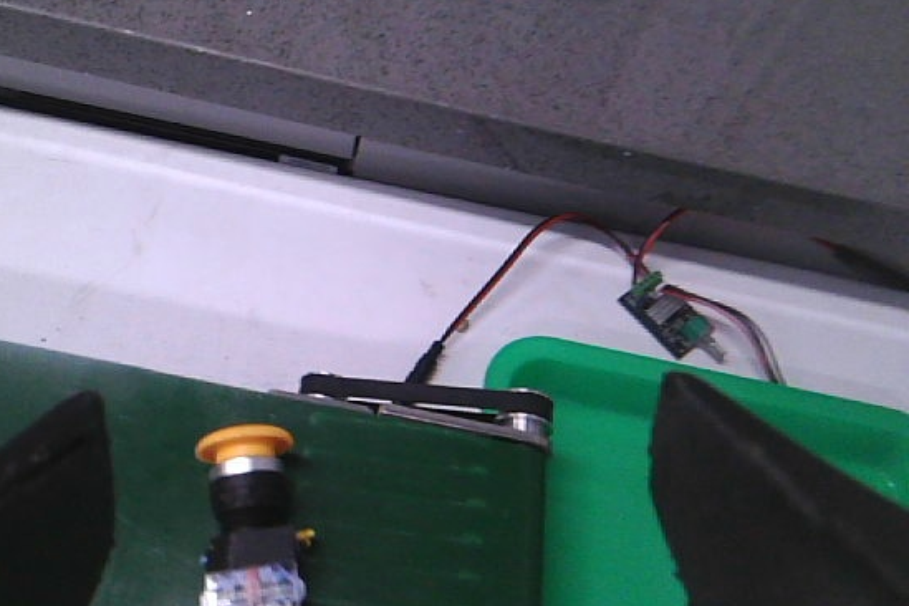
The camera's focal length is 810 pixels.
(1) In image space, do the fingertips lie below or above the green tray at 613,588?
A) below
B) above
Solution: B)
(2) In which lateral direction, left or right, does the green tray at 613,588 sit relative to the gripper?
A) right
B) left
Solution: A)
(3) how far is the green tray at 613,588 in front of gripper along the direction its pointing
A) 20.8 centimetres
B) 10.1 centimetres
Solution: A)
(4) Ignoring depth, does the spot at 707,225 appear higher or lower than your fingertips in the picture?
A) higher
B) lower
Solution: A)
